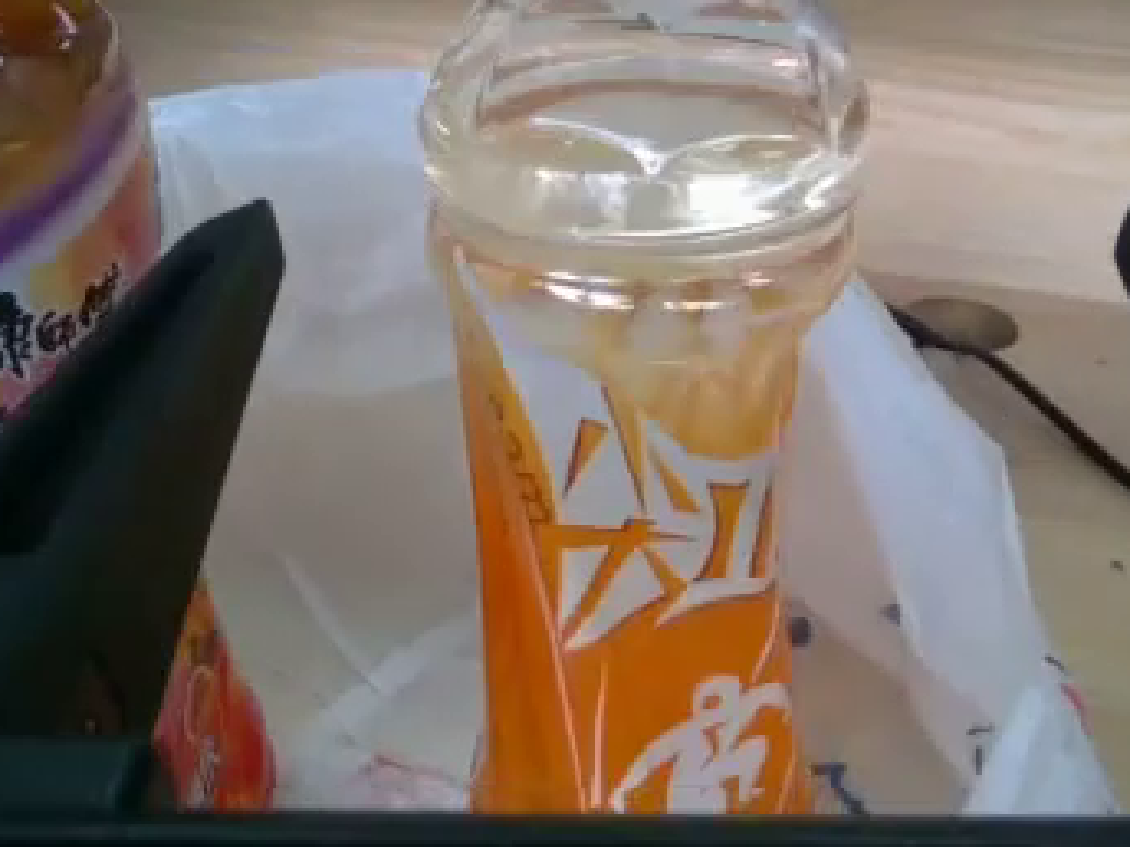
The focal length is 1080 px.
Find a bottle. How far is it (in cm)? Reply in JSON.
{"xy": [638, 149], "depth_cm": 13.6}
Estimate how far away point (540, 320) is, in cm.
14.4
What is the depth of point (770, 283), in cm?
14.1
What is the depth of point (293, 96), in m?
0.281
